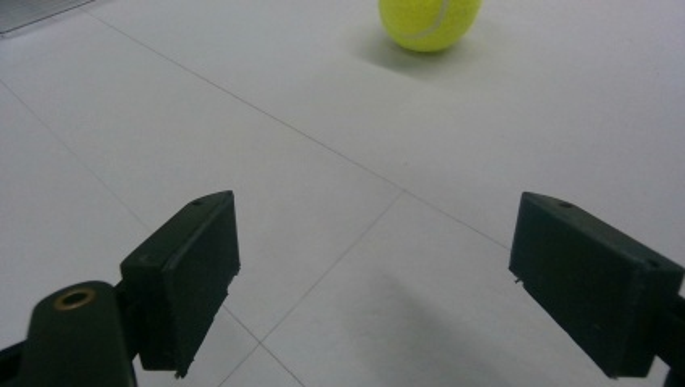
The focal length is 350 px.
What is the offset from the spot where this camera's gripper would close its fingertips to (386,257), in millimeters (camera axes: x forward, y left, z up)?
(37, -10, -21)

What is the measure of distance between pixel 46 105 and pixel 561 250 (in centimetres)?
29.8

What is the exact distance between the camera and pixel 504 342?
0.409ft

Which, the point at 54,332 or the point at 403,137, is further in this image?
the point at 403,137

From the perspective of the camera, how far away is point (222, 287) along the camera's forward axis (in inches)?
3.39

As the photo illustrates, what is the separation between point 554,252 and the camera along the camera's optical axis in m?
0.081

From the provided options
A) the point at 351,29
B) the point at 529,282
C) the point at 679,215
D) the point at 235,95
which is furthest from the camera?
the point at 351,29

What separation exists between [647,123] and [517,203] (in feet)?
0.338

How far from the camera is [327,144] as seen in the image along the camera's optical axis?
0.196 m

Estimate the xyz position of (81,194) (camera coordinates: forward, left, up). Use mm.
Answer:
(181, 135, -1)

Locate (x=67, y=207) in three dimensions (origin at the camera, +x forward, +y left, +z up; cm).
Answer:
(17.6, 13.9, -0.7)

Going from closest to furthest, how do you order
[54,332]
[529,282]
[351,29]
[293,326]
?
1. [54,332]
2. [529,282]
3. [293,326]
4. [351,29]

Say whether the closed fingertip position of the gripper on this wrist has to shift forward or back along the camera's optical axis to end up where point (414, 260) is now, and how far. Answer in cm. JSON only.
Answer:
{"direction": "forward", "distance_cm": 3.5}

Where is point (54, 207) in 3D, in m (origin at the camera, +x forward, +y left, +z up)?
(0.176, 0.145, -0.007)

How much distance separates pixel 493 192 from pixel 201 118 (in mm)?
173

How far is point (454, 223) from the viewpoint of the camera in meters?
0.159

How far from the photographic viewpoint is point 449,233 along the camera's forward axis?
0.510ft

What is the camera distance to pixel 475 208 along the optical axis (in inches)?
6.42

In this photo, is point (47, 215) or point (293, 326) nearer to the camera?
point (293, 326)

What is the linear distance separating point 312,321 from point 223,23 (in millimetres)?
269

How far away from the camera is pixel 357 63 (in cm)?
24.7

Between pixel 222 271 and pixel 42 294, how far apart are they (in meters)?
0.115

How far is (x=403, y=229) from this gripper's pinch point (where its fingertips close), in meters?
0.050

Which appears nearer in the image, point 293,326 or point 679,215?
point 293,326

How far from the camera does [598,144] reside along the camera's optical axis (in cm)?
18.6

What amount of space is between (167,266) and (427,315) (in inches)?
3.96

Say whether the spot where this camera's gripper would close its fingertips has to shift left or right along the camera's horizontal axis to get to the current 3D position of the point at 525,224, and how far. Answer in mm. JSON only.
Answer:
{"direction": "right", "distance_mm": 39}
